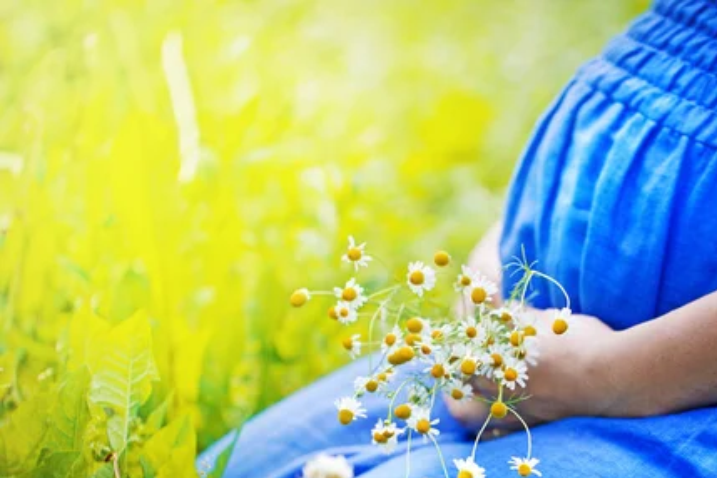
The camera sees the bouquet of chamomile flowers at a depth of 1090 mm.
